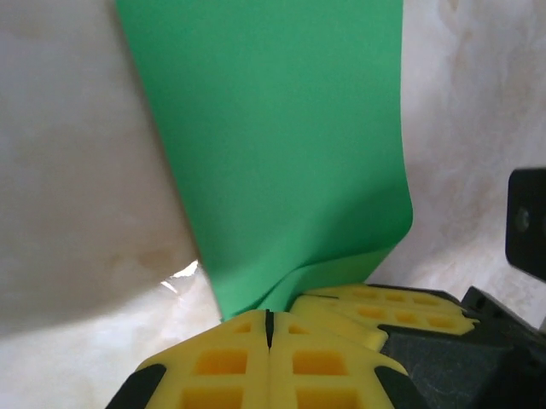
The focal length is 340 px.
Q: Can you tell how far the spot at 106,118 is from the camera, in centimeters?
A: approximately 7.5 centimetres
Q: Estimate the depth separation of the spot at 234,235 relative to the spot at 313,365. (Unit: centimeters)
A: approximately 3.4 centimetres
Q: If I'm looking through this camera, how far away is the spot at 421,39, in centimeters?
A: approximately 12.6 centimetres
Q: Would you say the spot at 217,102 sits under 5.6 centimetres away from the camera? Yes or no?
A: no
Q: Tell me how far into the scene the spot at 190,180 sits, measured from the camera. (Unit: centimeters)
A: approximately 9.2 centimetres
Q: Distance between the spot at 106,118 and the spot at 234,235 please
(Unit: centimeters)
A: approximately 5.1 centimetres
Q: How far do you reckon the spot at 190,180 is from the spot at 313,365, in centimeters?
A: approximately 5.6 centimetres
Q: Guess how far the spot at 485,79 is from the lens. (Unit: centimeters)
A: approximately 16.3 centimetres
